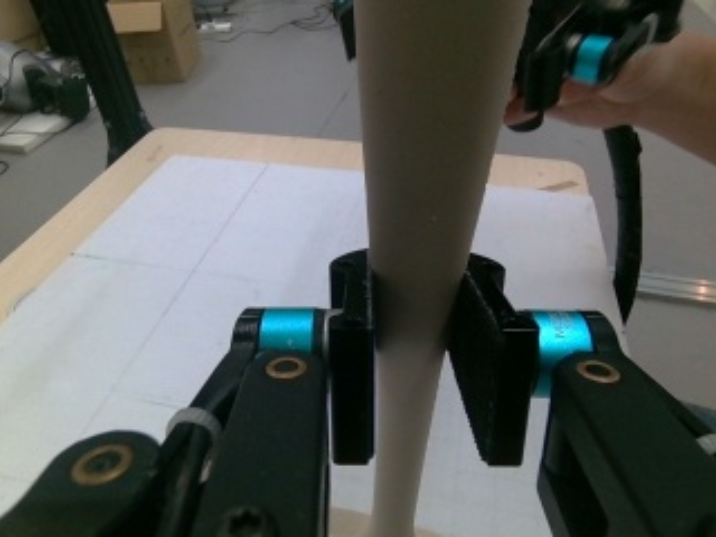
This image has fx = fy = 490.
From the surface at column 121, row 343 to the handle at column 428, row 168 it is thirty-eight centimetres.
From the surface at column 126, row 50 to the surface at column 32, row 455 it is two hundred forty-five centimetres.
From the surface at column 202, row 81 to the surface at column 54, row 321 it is two hundred twenty-nine centimetres.
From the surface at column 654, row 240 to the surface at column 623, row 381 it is one hundred sixty-two centimetres.
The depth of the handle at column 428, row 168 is seven centimetres.
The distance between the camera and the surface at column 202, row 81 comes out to two hundred forty-one centimetres.
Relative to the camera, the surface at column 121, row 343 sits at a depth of thirty-nine centimetres.
